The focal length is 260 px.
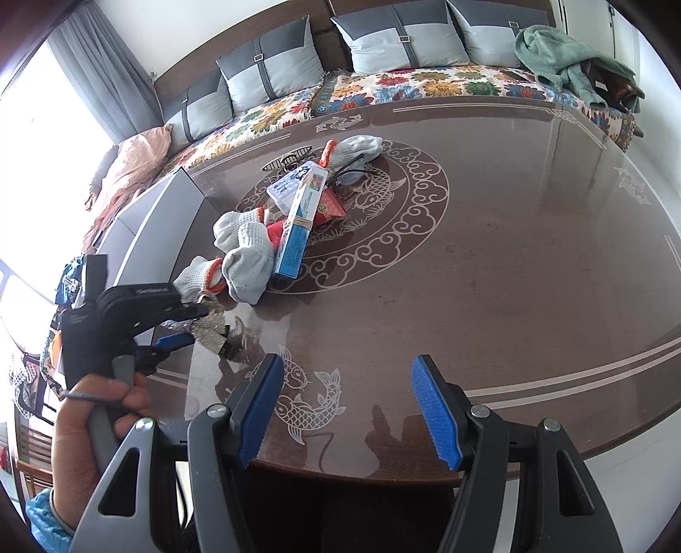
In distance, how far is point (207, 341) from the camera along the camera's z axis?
0.247 meters

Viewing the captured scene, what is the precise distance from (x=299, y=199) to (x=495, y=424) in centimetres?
28.9

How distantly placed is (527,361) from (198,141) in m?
1.681

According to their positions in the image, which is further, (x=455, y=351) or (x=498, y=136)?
(x=498, y=136)

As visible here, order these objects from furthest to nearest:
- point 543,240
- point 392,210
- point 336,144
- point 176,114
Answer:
1. point 176,114
2. point 336,144
3. point 392,210
4. point 543,240

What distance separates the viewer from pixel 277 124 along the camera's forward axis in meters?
0.835

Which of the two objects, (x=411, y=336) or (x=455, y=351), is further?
(x=411, y=336)

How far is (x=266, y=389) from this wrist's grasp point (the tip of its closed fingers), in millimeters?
45

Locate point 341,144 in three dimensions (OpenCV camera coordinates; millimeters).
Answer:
(-6, -234, 367)

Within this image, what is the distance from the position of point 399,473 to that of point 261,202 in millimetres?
445

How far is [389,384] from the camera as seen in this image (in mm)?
224

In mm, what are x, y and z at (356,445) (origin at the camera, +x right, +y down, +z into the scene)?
(10, 136, 204)

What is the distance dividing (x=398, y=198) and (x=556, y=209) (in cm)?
22.5

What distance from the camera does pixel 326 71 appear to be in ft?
3.277

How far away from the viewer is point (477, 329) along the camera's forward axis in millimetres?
222

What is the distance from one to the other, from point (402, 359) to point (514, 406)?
116 millimetres

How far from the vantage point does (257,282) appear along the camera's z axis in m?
0.288

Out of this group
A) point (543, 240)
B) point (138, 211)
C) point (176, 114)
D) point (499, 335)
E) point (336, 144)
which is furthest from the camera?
point (176, 114)

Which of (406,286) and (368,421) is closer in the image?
(368,421)

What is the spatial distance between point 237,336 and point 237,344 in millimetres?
11

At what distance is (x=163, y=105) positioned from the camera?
1.139 meters

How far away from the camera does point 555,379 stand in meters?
0.172

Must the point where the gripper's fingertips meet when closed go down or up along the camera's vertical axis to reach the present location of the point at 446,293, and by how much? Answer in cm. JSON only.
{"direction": "up", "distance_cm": 3.5}

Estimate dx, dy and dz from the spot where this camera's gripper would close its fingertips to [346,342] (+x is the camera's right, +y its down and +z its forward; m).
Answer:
(0.000, 0.013, 0.127)

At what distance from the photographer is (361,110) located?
1.723 ft

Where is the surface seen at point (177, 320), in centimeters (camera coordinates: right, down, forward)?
(-17.0, 2.8, 22.6)

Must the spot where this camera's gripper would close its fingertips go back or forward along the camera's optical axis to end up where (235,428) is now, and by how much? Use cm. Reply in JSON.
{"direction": "back", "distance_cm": 5.6}
